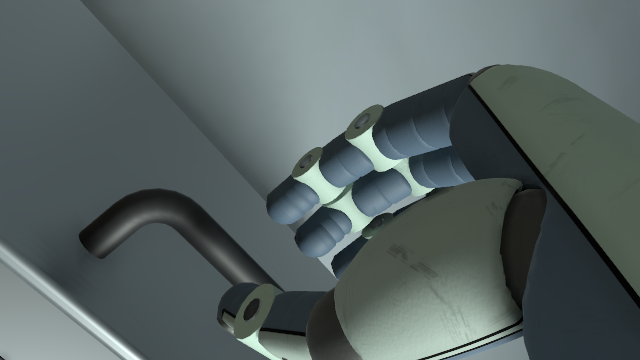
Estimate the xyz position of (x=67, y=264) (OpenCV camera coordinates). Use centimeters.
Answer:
(-6.3, 2.1, 13.9)

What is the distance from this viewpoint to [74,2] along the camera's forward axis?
1.326ft

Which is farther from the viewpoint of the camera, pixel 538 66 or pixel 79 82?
pixel 538 66

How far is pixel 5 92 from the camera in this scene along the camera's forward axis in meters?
0.182

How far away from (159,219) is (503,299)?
10.5cm

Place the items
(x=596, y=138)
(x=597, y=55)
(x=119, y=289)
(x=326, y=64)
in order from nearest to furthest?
(x=596, y=138) → (x=119, y=289) → (x=326, y=64) → (x=597, y=55)

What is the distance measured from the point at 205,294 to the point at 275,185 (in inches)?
17.01

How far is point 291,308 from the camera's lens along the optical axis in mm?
112

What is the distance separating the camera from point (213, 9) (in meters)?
0.610

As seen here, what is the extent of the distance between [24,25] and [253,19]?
0.405 metres

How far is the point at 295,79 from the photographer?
667 millimetres

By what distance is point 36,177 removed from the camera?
15.8 centimetres

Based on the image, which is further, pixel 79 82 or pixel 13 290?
pixel 13 290

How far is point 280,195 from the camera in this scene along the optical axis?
0.160 metres

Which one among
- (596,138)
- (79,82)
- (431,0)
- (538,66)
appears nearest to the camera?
(596,138)

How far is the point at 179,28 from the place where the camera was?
23.00 inches

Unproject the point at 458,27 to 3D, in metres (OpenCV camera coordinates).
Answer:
(0.215, -0.236, 0.857)

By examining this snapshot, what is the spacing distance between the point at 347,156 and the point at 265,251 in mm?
215

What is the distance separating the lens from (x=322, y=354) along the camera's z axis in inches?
3.86

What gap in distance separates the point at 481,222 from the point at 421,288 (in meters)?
0.013

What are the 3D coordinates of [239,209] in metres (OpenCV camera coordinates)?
(-0.055, 0.020, 0.380)

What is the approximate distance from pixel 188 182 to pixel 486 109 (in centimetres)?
23.2
